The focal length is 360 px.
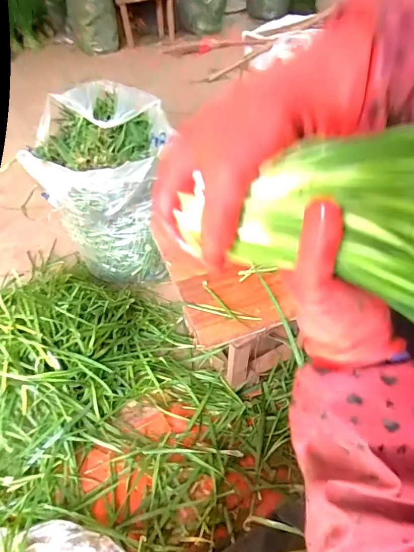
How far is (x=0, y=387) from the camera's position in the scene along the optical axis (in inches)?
30.35

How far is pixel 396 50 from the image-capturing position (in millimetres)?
208

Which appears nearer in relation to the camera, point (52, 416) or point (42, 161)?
point (52, 416)

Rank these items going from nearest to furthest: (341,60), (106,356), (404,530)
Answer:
(404,530) < (341,60) < (106,356)

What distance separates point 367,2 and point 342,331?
0.197 m

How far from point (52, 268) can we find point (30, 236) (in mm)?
240

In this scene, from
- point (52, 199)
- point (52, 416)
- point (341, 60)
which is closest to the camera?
point (341, 60)

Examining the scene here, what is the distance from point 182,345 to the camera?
982 millimetres

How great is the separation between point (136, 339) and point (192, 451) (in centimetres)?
33.4

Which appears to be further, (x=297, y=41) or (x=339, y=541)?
(x=297, y=41)

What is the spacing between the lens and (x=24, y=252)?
1347mm

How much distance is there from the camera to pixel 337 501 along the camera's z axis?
7.94 inches

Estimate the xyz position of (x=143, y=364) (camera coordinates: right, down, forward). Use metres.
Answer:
(-0.164, 0.229, 0.916)

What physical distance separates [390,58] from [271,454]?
757mm

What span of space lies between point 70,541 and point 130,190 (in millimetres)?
783

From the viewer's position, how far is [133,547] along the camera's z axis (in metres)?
0.645

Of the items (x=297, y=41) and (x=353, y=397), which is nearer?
(x=353, y=397)

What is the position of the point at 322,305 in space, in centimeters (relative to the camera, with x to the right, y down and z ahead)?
(7.4, 1.9, 22.7)

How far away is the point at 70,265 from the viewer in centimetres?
127.0

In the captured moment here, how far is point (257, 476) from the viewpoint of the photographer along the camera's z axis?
73.7 centimetres

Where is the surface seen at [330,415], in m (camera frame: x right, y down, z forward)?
(0.075, 0.085, 0.217)

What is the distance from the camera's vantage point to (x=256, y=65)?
118.4 cm

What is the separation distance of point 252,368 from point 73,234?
694 millimetres
